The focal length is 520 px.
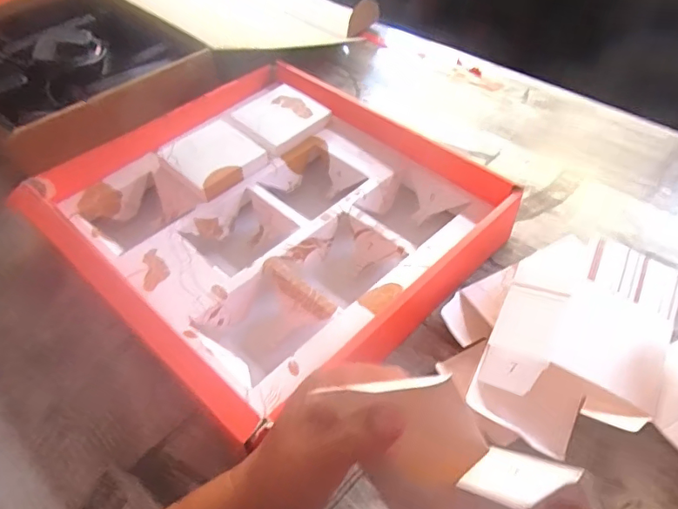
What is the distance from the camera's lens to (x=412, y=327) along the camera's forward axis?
0.463m

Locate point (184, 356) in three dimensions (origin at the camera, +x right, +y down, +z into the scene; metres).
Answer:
(-0.119, 0.079, 0.407)

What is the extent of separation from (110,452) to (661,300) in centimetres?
46.6

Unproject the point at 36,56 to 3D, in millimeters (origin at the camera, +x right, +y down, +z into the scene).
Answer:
(-403, -265, 708)

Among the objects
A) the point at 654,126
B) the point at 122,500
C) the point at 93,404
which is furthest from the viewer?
the point at 654,126

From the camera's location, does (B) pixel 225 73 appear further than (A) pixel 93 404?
Yes

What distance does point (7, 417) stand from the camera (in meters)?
0.446

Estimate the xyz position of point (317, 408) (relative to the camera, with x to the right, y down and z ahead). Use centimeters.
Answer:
(-1.2, 8.3, 28.3)

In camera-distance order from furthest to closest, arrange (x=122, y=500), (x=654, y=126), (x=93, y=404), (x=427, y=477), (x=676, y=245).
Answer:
(x=654, y=126), (x=676, y=245), (x=93, y=404), (x=122, y=500), (x=427, y=477)

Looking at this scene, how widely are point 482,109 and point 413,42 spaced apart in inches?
8.98

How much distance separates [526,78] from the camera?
0.747 m

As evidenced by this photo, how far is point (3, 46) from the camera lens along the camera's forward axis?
0.780 m

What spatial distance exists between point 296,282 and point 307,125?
22.1cm

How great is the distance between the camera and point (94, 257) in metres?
0.445

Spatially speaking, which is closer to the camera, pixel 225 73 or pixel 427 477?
pixel 427 477

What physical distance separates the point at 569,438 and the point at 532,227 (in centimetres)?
23.1

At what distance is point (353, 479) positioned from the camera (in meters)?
0.391

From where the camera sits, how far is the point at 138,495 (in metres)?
0.392

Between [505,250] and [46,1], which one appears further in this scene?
[46,1]

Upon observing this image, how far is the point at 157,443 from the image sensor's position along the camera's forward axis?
419mm

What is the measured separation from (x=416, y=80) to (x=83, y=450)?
2.035ft

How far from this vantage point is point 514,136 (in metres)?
0.666

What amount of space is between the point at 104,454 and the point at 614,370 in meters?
0.406
